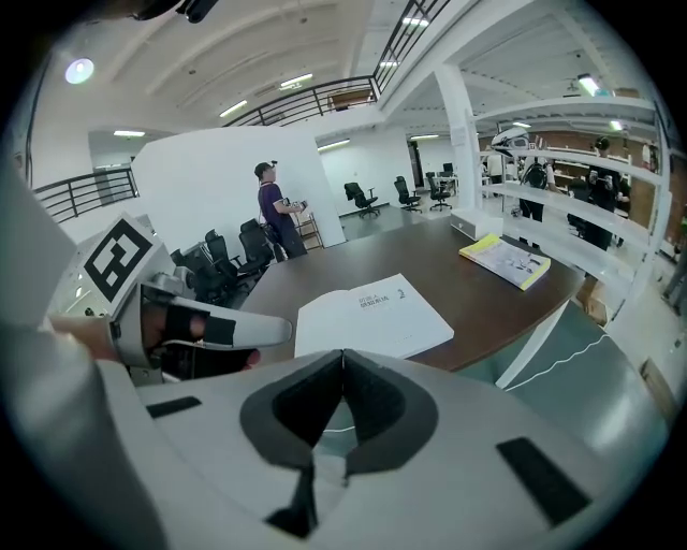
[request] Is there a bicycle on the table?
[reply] No, there isn't.
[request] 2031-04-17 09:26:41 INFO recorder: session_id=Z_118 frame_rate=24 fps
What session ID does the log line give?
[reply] The session ID is Z_118.
[request] The spot at (424, 212) or the spot at (359, 292), which one's closer?
[reply] spot at (359, 292)
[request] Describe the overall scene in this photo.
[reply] A gripper is held over a dark brown table in a large, bright indoor space with white walls and a railed upper level. An open book and a book with a yellow cover lie on the table. Black office chairs, white shelving and a few people are visible in the background.
[request] Is the white book at (370, 313) nearer the camera than the spot at (254, 330), or is it the reverse?
[reply] spot at (254, 330)
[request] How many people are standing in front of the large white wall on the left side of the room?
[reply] One person.
